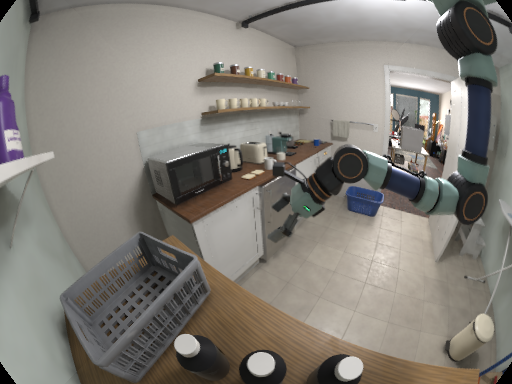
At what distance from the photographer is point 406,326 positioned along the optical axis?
2.755ft

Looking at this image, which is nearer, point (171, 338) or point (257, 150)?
point (171, 338)

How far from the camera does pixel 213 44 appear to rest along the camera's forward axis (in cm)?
133.1

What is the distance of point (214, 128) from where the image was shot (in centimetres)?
163.3

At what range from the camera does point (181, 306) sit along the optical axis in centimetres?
40.0

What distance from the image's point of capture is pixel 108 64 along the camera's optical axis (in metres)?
0.75

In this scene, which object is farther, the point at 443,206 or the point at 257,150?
the point at 257,150

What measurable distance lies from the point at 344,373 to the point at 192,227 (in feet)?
3.27

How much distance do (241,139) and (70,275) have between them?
192.8 centimetres

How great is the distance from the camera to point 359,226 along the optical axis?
213.5cm

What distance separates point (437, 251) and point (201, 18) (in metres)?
3.45

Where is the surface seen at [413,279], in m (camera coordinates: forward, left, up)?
(1.215, -1.560, -0.867)

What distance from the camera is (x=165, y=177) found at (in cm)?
105.4

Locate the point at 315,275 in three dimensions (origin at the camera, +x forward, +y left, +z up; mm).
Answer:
(1560, -560, -786)

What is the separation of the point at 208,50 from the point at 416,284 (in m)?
2.97

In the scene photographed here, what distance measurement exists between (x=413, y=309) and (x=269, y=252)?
1520 millimetres

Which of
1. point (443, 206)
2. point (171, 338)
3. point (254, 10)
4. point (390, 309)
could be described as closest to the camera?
point (443, 206)

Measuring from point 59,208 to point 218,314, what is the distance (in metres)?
1.24

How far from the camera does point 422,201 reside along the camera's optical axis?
0.26 metres

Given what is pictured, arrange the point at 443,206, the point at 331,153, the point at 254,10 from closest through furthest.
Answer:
the point at 443,206, the point at 254,10, the point at 331,153

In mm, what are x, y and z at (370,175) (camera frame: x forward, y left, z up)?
(293, -209, 30)

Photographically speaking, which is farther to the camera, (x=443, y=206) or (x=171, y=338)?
(x=171, y=338)

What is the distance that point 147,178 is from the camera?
48.94 inches
